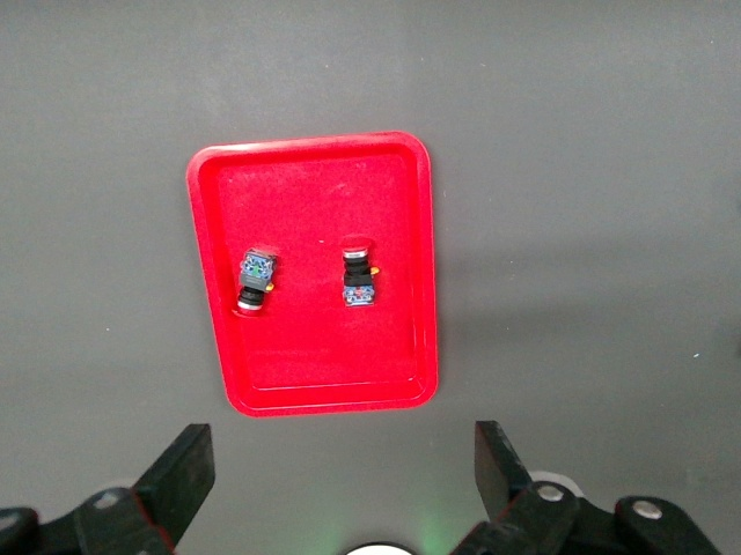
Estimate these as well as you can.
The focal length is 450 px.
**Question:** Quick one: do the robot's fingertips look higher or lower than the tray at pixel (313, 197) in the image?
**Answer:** Lower.

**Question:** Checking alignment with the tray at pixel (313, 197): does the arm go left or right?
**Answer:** Left.

